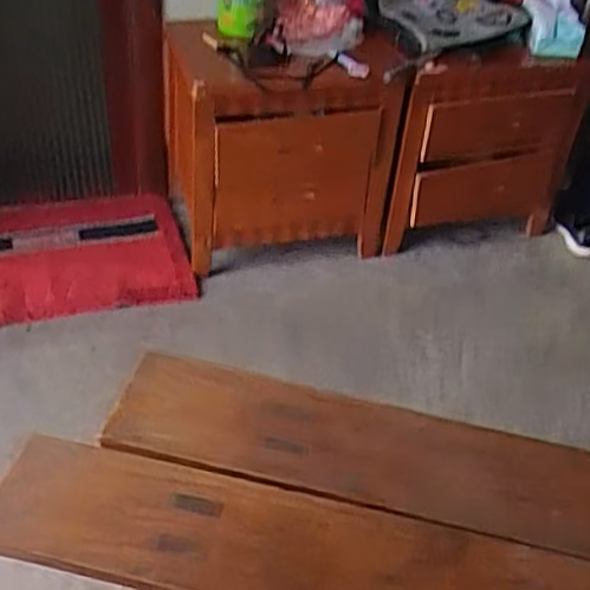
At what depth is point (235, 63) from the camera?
171.5 cm

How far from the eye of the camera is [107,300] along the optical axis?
1757 mm

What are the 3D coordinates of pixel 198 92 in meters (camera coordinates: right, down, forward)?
(-0.200, -0.417, 1.495)

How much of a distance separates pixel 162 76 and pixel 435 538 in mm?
1526

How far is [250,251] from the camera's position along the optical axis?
1863mm

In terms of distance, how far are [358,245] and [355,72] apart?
48.5cm

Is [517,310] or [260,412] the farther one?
[517,310]

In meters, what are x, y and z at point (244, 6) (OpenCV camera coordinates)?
(-0.122, -0.696, 1.740)

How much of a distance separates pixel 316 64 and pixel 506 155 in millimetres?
555

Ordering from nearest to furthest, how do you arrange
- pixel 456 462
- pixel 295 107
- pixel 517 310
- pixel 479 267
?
pixel 456 462 → pixel 295 107 → pixel 517 310 → pixel 479 267

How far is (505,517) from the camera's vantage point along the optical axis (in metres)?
0.778

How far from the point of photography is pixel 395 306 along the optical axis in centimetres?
176.8

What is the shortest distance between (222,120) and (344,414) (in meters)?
0.930

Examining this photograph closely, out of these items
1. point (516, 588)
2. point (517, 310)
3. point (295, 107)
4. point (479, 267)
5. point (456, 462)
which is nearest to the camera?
point (516, 588)

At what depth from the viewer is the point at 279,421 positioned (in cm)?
82.9

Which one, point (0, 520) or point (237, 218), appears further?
point (237, 218)

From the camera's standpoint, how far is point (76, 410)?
4.964 feet

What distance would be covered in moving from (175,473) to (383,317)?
1.023 metres

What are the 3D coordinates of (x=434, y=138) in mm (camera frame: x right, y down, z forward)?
(338, -379, 1783)

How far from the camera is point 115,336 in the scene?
1632mm

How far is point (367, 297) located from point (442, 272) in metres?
0.286

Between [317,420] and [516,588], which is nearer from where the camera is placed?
[516,588]

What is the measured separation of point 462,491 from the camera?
2.613 ft
